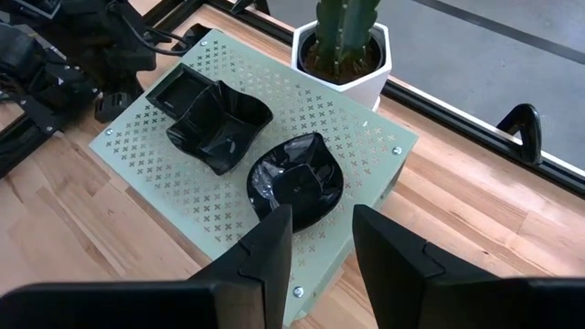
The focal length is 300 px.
TCP advance needed to reach the wavy-edged black plate seen at column 295, row 176:
16.5 centimetres
TCP lateral offset to the wavy-edged black plate seen at column 295, row 176:
left: 1.3 centimetres
